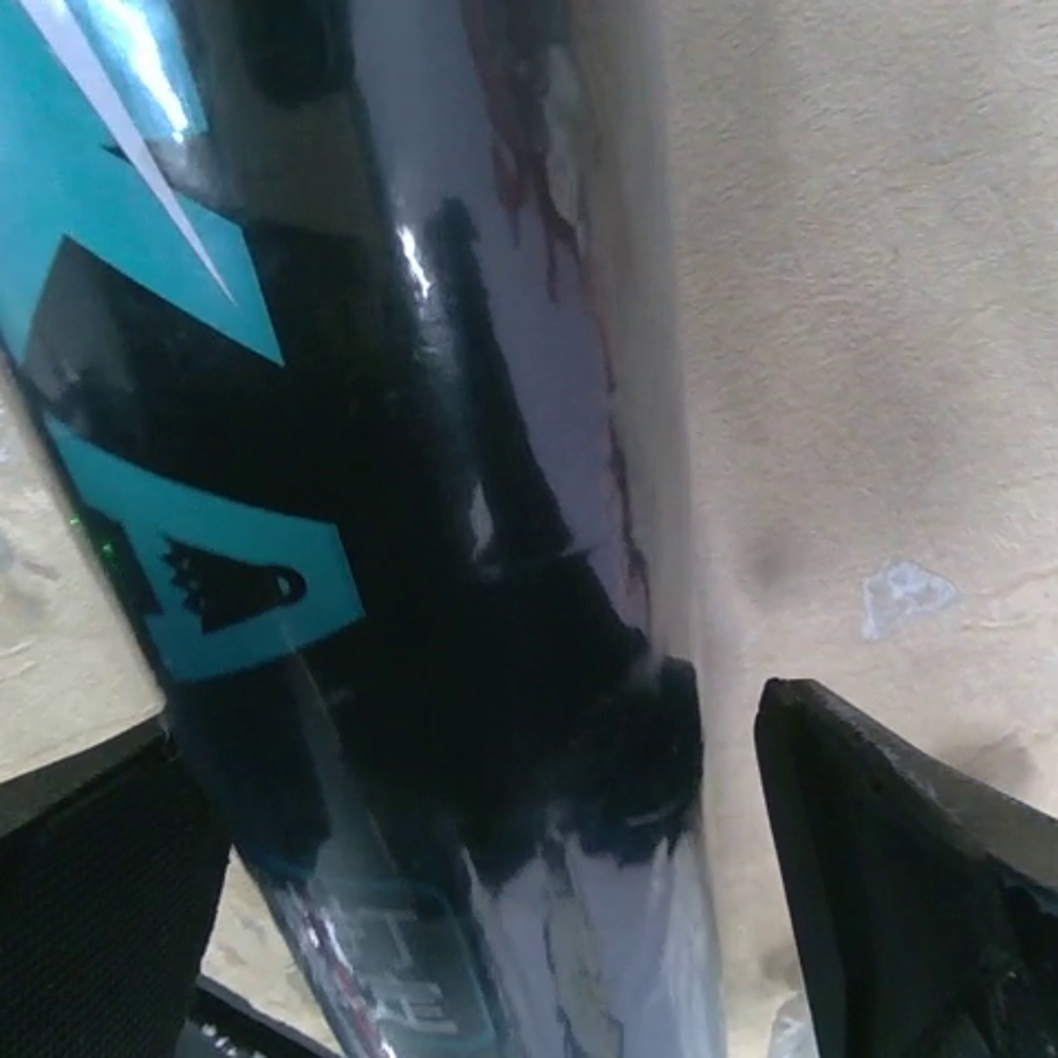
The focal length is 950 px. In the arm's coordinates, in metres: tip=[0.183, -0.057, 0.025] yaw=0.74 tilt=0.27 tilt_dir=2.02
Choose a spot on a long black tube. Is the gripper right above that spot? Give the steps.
Long black tube: pixel (294, 210)
Going straight down, the gripper lands at: (524, 622)
Offset right in the image ≈ -0.017 m
Offset up in the image ≈ 0.084 m
Image right, in the arm's axes = (cos(yaw), sin(yaw)) = (cos(0.74), sin(0.74)) = (0.738, 0.674)
Image up, in the arm's axes = (-sin(yaw), cos(yaw)) = (-0.674, 0.738)
Move = offset right * image right + offset up * image up = -0.017 * (0.738, 0.674) + 0.084 * (-0.674, 0.738) = (-0.069, 0.051) m
New position = tip + move = (0.183, -0.057) + (-0.069, 0.051) = (0.114, -0.006) m
Length of the move = sqrt((-0.069)^2 + 0.051^2) = 0.086 m
Lined up (within 0.02 m)? 0.086 >= 0.02, so no
